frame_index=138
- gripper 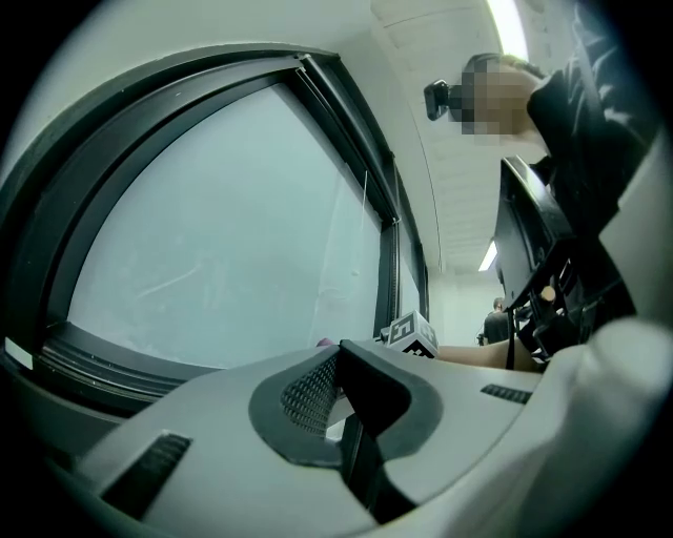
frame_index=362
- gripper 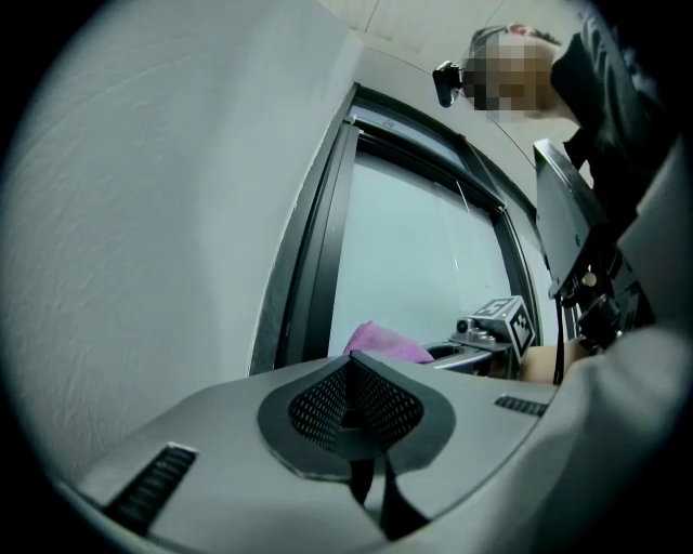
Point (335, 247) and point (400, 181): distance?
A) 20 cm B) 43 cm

B

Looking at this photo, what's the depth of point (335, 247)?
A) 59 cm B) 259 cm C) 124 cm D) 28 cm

D

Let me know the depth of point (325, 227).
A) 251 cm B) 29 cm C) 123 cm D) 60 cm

B

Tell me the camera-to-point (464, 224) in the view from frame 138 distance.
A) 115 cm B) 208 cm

B

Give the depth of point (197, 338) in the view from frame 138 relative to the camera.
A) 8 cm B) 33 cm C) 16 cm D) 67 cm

C

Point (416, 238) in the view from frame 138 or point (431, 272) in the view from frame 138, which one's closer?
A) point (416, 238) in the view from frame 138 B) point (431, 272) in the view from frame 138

A

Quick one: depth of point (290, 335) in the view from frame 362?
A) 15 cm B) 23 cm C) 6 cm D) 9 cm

B

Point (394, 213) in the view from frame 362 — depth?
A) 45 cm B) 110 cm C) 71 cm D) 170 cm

A

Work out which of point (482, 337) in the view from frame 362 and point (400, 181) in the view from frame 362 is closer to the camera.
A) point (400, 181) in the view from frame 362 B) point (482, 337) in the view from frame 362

B

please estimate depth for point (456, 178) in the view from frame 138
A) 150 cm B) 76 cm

A

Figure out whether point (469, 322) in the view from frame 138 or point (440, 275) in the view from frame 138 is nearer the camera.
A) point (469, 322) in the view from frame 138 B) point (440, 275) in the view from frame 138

A

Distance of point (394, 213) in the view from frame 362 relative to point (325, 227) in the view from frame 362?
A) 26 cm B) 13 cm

A

